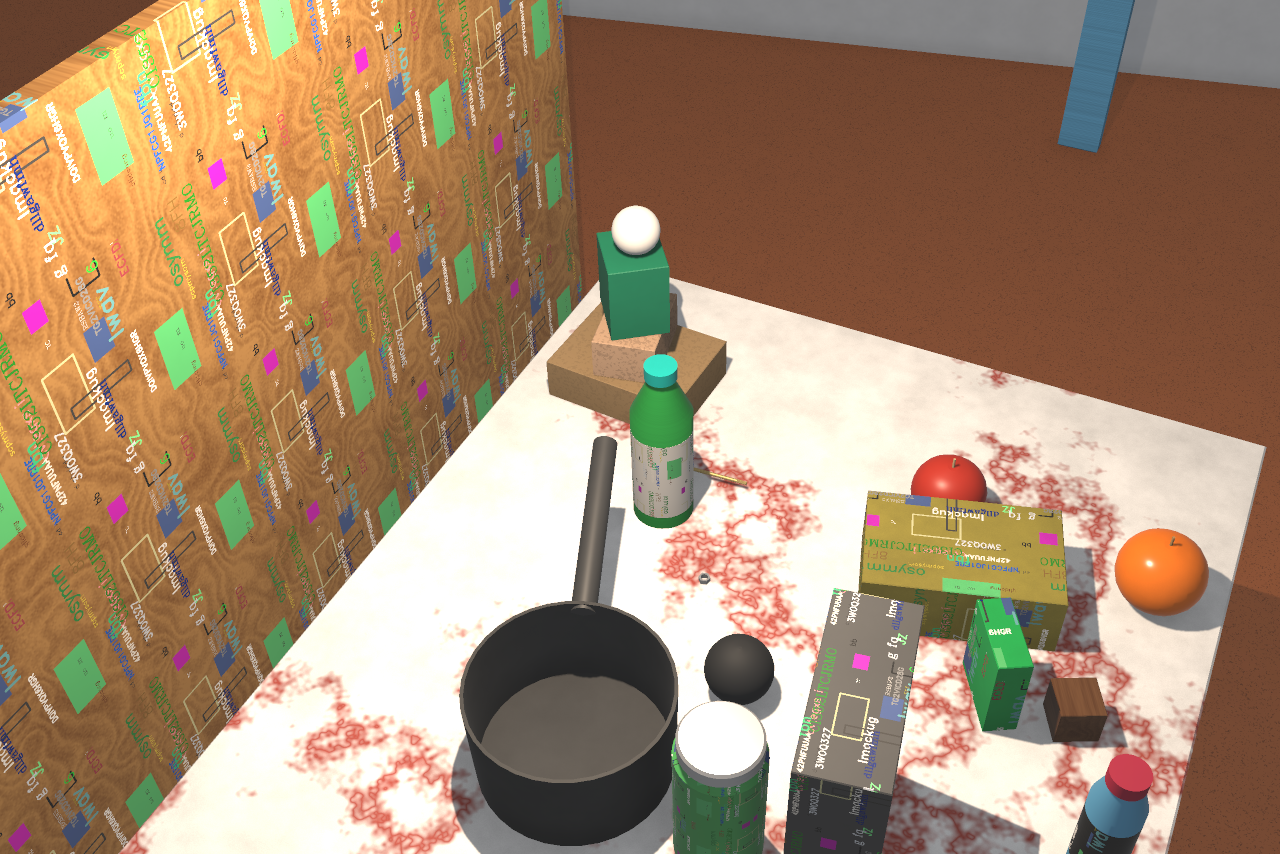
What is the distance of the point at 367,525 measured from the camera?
137.5 cm

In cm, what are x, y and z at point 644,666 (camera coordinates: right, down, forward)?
(0.4, 19.9, 113.2)

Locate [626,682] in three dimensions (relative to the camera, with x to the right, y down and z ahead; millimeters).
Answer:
(-12, 219, 1166)

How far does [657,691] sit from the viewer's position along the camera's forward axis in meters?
1.132

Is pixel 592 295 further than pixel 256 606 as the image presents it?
Yes

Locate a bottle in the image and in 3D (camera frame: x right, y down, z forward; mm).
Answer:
(1114,809), at (334, 269, 959)

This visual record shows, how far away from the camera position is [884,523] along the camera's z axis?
1.210 meters

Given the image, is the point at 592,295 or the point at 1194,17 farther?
the point at 1194,17

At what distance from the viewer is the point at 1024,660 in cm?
107.2

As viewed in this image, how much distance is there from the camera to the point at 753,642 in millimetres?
1131

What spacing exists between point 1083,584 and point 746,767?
454 mm

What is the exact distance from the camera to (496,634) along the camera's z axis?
43.25 inches

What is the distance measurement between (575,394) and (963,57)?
2.479 metres

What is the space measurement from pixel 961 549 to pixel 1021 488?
173mm

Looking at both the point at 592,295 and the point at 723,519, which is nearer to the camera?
the point at 723,519

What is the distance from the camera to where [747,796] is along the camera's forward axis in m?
0.953

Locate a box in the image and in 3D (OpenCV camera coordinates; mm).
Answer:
(966, 562), at (282, 117, 1175)

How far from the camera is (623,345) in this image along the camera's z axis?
53.28 inches

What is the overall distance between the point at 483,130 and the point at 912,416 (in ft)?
1.713
